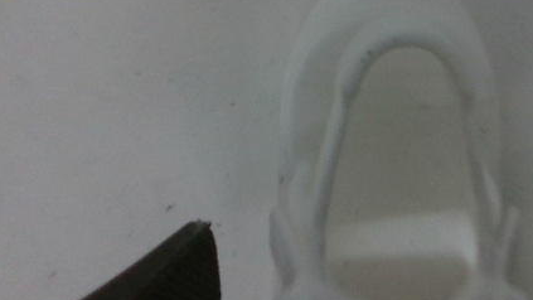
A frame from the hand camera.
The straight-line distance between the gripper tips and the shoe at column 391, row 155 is 34 mm.
